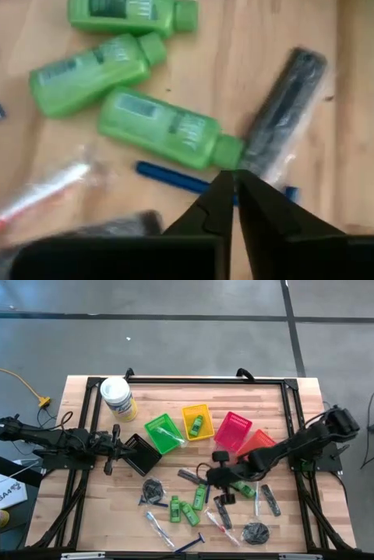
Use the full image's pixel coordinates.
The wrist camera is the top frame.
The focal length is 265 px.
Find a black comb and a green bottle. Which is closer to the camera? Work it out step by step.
Black comb: at (281, 109), depth ~ 20.4 cm
Green bottle: at (167, 130), depth ~ 17.4 cm
Comparison: 17.4 < 20.4
Answer: green bottle
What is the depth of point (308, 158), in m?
0.200
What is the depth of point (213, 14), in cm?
23.4
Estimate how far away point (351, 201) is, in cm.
19.2
